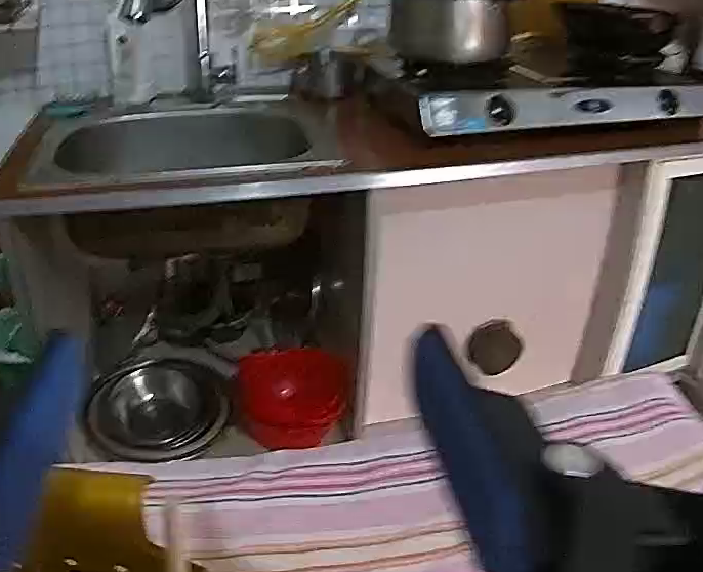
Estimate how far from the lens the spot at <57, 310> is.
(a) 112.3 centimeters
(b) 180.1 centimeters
a
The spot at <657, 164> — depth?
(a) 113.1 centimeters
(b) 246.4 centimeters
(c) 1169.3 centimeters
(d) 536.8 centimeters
a
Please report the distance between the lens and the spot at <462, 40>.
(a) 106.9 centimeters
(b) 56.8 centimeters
a
